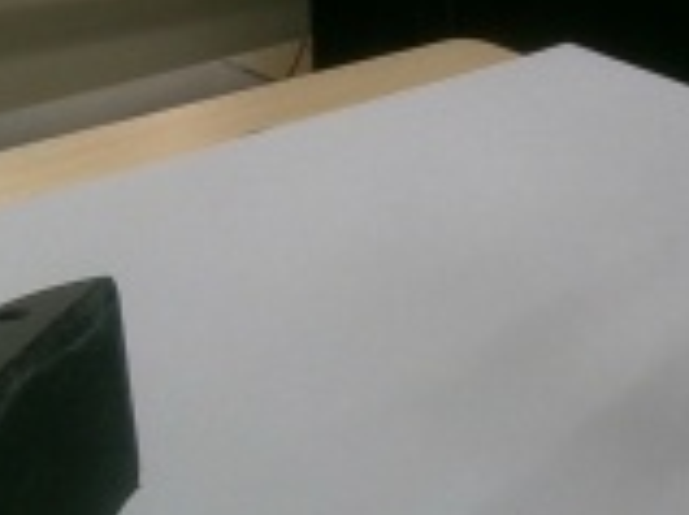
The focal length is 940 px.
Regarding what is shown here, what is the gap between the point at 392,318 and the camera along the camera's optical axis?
37.8cm

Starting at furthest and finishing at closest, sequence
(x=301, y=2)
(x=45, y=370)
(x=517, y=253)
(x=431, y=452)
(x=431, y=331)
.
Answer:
(x=301, y=2)
(x=517, y=253)
(x=431, y=331)
(x=431, y=452)
(x=45, y=370)

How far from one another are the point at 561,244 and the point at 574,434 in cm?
13.3

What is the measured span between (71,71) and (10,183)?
1.254m

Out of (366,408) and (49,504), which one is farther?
(366,408)

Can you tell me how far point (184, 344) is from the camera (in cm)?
36.2

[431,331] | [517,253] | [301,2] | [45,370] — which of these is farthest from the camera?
[301,2]

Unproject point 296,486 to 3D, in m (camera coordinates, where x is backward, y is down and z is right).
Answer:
(-0.296, 0.071, -0.014)

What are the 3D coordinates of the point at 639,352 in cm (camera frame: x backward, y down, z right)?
(-35.7, 3.7, 11.5)

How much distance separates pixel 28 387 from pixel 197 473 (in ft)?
0.762

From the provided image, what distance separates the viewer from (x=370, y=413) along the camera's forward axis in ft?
1.074

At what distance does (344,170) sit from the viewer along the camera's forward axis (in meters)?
0.492

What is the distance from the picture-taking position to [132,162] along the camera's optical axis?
0.546 m

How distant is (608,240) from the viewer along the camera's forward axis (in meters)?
0.432

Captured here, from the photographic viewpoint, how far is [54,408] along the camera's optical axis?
0.266 feet

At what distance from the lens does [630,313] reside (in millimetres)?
380

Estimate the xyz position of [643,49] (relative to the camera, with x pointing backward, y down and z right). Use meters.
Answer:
(-1.251, -0.286, 0.411)

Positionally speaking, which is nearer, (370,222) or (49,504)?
(49,504)

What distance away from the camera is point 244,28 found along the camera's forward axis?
75.72 inches

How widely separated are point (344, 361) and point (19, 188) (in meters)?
0.246

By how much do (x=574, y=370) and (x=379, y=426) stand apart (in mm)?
81

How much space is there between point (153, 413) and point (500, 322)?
13.7 centimetres
